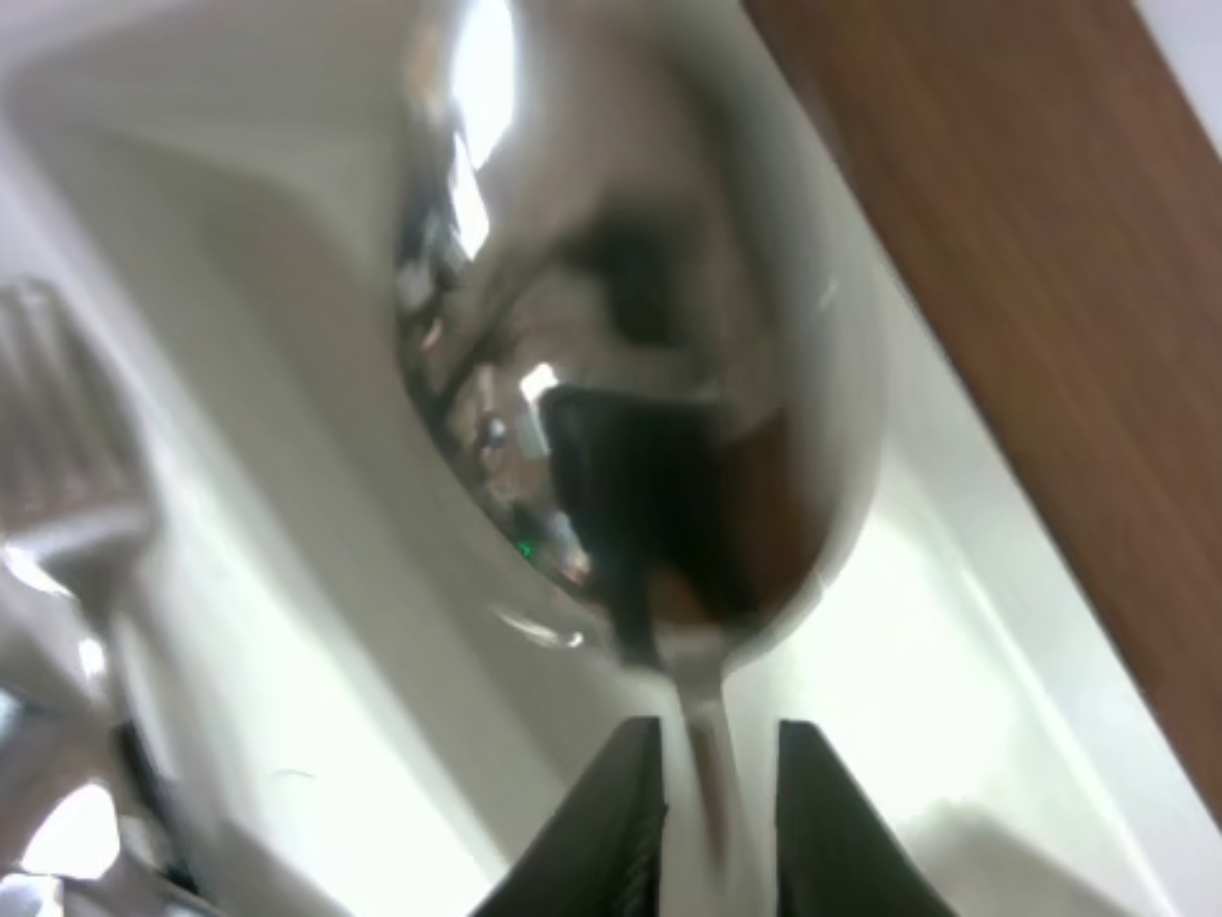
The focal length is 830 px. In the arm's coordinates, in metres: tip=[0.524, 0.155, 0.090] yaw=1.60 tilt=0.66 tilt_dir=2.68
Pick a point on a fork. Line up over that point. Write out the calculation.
Fork: pixel (47, 429)
Spot straight below the gripper: (568, 669)
Offset right in the image: about -0.101 m
Offset up in the image: about 0.048 m
Image right, in the arm's axes = (cos(yaw), sin(yaw)) = (cos(1.60), sin(1.60)) = (-0.029, 1.000)
Image up, in the arm's axes = (-sin(yaw), cos(yaw)) = (-1.000, -0.029)
Move = offset right * image right + offset up * image up = -0.101 * (-0.029, 1.000) + 0.048 * (-1.000, -0.029) = (-0.045, -0.102) m
New position = tip + move = (0.524, 0.155) + (-0.045, -0.102) = (0.479, 0.053) m
Distance to move = sqrt((-0.045)^2 + (-0.102)^2) = 0.111 m
Lined up already (within 0.02 m)? 0.111 >= 0.02, so no
